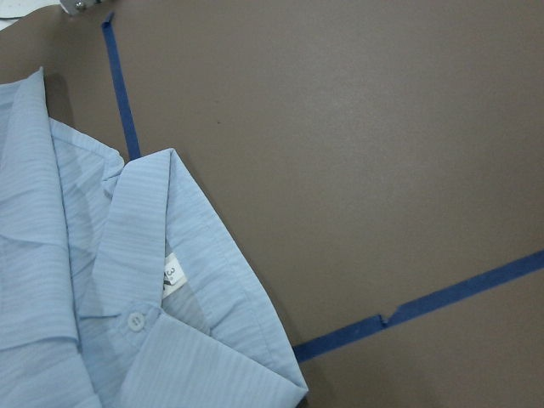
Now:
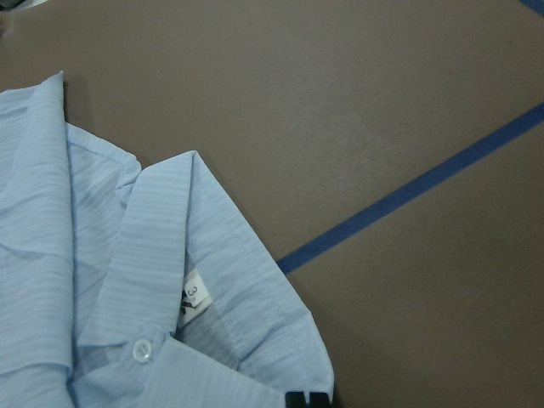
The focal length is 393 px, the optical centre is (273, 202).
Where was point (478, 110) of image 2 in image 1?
out of view
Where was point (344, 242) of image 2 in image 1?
[503, 285]
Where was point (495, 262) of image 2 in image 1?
out of view
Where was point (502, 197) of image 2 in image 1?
out of view
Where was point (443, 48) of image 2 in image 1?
out of view
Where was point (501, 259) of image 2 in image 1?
out of view
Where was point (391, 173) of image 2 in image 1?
out of view
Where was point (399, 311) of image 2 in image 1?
out of view
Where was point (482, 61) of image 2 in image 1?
out of view
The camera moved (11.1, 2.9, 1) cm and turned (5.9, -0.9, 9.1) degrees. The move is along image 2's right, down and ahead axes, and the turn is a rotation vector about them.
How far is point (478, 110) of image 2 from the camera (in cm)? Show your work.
In image 1: out of view, so can't triangulate
Depth ≈ 23.5 cm
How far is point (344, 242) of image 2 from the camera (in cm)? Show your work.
In image 1: (503, 285)
Lens distortion: small
With the camera's turn undone = (503, 285) rotated by (-5.9, 0.9, -9.1) degrees = (531, 290)
Shift in x = 531 - 344 = 187 px
Pixels from centre = 531 - 273 = 258 px
Depth = (focal length · move right - pixels from centre · move ahead) / shift = (393 · 11.1 - 258 · 1) / 187 = (4362.3 - 258) / 187 = 4104.3 / 187 = 21.9 cm
